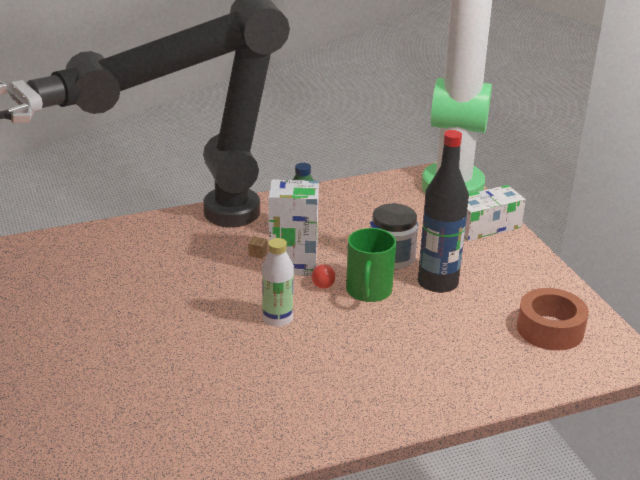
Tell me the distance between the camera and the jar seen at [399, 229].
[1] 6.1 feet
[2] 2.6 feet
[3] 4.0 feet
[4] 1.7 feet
1
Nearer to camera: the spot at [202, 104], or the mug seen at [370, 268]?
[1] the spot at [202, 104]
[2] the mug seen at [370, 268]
2
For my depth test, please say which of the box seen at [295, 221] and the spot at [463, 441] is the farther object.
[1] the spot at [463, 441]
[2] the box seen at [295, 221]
2
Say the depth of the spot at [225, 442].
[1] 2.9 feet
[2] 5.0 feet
2
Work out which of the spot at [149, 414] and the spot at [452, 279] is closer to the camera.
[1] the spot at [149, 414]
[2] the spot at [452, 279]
1
